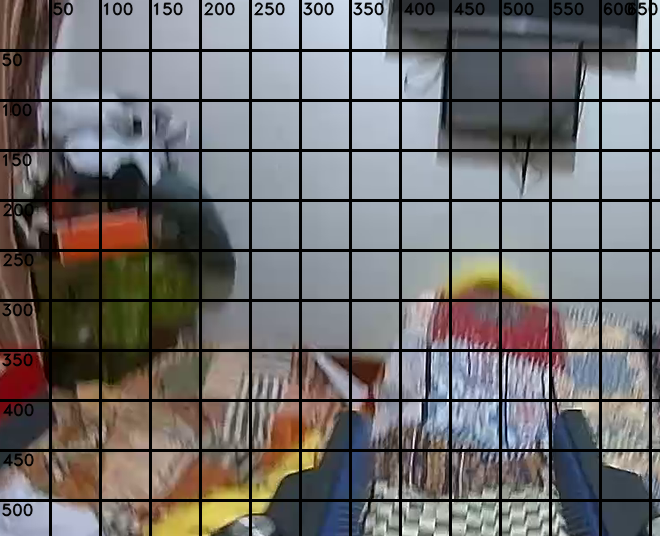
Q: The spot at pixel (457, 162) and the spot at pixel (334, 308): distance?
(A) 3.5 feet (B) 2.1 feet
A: B
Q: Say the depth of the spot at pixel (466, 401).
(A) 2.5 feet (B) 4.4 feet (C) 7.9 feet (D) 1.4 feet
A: A
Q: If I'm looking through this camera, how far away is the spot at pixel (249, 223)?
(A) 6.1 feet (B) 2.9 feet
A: A
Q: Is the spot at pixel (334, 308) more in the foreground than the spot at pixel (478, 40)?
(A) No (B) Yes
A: A
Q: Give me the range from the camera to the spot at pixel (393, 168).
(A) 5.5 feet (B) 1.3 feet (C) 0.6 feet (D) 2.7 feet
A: A
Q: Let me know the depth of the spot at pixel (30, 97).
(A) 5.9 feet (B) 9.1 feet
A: A
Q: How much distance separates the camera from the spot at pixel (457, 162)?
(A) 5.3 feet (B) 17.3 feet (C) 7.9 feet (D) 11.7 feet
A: A
